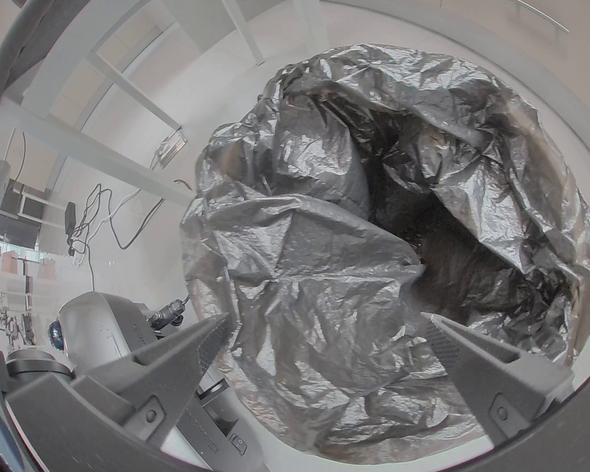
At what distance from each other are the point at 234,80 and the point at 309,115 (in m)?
0.62

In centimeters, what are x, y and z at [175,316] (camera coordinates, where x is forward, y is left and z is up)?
(31.8, 21.2, -14.3)

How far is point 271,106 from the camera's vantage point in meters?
0.11

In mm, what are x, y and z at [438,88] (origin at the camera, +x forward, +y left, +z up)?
(72, -75, 78)

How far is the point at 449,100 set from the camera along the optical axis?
0.07 m

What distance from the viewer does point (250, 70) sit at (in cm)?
50.5

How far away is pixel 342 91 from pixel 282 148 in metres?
0.05

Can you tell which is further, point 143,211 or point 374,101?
point 143,211

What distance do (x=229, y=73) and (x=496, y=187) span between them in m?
0.77

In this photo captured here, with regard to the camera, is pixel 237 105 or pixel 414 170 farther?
pixel 237 105

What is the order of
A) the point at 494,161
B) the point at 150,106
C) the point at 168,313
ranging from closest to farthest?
the point at 494,161 → the point at 168,313 → the point at 150,106

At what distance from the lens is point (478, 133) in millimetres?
76

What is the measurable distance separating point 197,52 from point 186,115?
492mm

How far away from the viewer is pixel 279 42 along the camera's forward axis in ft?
1.64

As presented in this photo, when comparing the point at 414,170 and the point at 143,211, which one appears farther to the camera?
the point at 143,211

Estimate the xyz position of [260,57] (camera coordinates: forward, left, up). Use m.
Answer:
(0.474, 0.124, 0.544)

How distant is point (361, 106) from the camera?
101 millimetres

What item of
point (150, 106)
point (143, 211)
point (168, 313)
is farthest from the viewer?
point (143, 211)

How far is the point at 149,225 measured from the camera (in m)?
0.50

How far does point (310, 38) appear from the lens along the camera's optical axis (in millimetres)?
206

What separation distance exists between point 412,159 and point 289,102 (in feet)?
0.29

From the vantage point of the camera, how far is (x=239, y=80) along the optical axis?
1.666 feet

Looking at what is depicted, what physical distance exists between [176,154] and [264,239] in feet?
1.98
